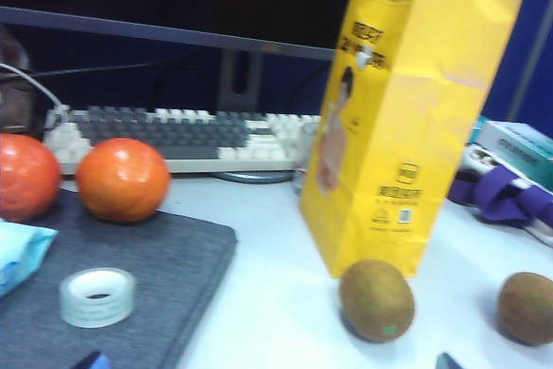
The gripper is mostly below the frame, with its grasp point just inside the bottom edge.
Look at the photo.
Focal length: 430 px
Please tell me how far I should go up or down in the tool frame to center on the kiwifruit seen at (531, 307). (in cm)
The up/down offset of the kiwifruit seen at (531, 307) from the tool axis, in the gripper's frame, is 19 cm down.
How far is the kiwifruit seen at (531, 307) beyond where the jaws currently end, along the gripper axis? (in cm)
In the pointing direction, the distance still to close between the jaws and the kiwifruit seen at (531, 307) is 21 cm.
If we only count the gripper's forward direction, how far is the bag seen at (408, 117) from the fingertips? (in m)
The axial distance from the jaws to the bag seen at (408, 117) is 0.29 m.
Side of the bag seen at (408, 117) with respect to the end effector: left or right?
To reach the bag seen at (408, 117), the hand has to go right.
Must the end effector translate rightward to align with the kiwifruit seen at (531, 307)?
yes
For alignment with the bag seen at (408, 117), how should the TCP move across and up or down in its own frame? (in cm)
Aligning the claw with the bag seen at (408, 117) in the gripper's frame takes 9 cm right and 5 cm down.
